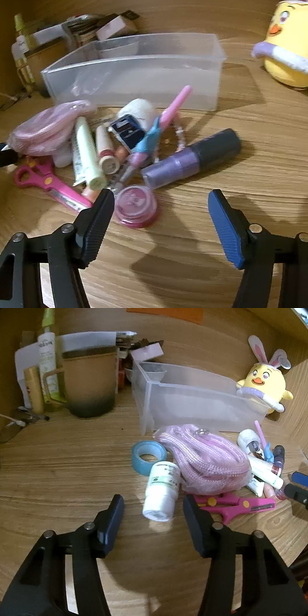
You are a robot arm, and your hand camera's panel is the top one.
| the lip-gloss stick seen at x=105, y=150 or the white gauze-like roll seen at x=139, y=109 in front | the lip-gloss stick |
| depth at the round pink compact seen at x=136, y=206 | 13 cm |
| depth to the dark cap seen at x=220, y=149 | 14 cm |
